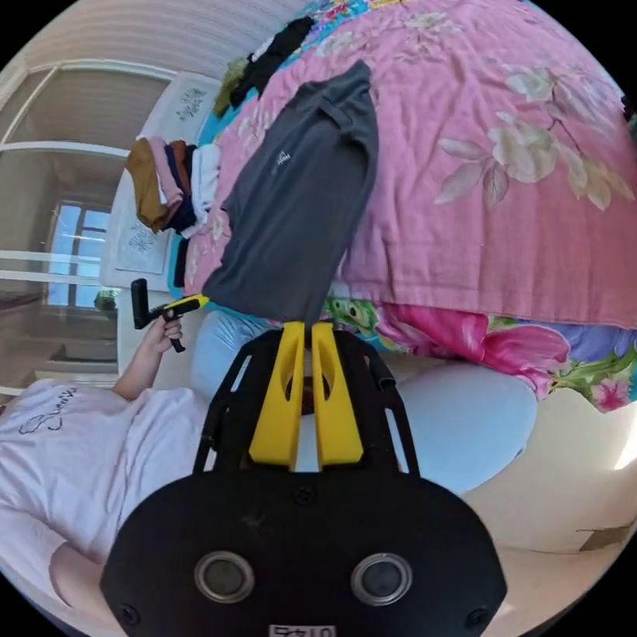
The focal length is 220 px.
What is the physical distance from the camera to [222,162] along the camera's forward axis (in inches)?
24.09

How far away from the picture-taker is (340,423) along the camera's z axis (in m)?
0.07

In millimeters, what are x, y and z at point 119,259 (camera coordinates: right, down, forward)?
(-1130, -347, 899)

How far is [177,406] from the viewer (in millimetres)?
278

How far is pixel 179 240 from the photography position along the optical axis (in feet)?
3.11

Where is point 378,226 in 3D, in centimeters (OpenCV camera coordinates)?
(6.1, -9.2, 20.6)

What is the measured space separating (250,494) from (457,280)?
0.20 meters

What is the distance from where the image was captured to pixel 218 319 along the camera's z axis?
55.5cm

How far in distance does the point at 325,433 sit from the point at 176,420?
0.31 meters

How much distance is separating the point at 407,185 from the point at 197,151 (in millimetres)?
785

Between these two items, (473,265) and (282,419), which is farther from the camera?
(473,265)

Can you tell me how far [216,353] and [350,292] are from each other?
15.22 inches

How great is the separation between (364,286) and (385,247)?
0.05m

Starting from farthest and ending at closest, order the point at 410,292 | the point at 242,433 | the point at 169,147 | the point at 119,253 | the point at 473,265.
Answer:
1. the point at 119,253
2. the point at 169,147
3. the point at 410,292
4. the point at 473,265
5. the point at 242,433

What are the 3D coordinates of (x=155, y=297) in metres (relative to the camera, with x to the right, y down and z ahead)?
(-0.997, -0.133, 1.113)

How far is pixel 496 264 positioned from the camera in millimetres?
140

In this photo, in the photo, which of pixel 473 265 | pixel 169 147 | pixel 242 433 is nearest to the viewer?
pixel 242 433

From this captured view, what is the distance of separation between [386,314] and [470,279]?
9.4 cm

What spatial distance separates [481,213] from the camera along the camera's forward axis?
14.1 centimetres

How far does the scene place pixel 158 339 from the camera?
40.7 centimetres

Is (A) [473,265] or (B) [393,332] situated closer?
(A) [473,265]

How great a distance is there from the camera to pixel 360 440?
6.1cm

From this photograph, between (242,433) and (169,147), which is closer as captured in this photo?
(242,433)
